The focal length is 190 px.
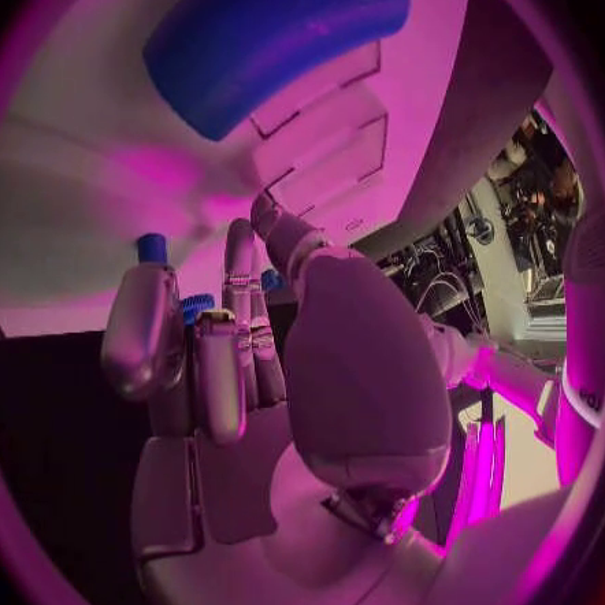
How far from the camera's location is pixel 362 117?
65mm

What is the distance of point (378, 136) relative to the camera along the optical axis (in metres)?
0.076

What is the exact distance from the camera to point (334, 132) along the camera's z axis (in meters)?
0.071

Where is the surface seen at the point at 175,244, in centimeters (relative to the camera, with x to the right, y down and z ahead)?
(-8.3, -3.1, 10.0)

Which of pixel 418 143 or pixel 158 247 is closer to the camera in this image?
pixel 158 247

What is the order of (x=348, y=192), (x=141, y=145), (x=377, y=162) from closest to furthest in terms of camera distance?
(x=141, y=145) → (x=377, y=162) → (x=348, y=192)

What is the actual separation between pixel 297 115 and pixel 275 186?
31 mm

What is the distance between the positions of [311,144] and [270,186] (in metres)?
0.026

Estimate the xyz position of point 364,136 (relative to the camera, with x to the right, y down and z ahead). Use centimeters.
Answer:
(3.2, -6.6, 7.5)

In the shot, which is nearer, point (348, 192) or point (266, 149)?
point (266, 149)

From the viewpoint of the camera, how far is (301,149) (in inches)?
2.99

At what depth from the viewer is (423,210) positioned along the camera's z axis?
0.299 meters

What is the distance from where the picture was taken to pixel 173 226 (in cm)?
8.5

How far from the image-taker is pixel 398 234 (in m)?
0.391

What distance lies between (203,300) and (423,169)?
0.296m

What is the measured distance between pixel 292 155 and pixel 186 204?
5.8cm

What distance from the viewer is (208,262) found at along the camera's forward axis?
15.0cm
